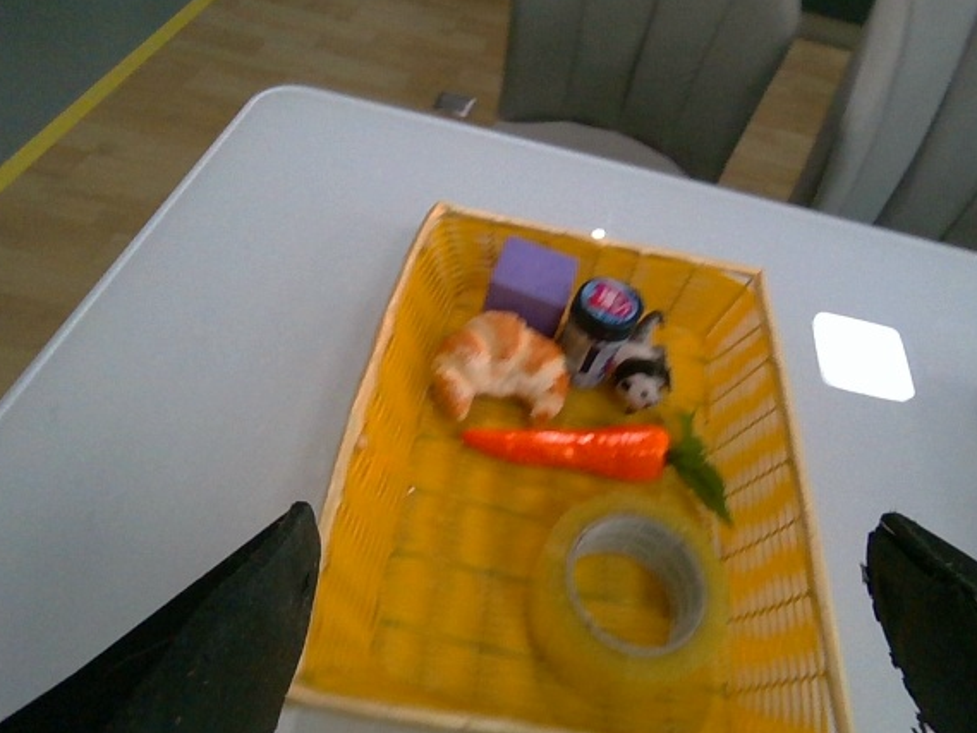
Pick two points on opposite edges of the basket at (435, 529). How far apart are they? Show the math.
True span ≈ 28.6 cm
Opposite edges: (340, 446), (817, 541)
Apparent span = √((817 − 340)² + (541 − 446)²) = 486 px
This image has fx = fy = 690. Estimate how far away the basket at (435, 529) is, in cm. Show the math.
Depth = focal length × true span / apparent span = 690 × 28.6 / 486 = 40.6 cm
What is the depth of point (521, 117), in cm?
128.3
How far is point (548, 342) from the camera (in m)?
0.493
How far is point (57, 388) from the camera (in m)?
0.461
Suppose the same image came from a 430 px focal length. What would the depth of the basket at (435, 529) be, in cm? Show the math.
Depth = focal length × true span / apparent span = 430 × 28.6 / 486 = 25.3 cm
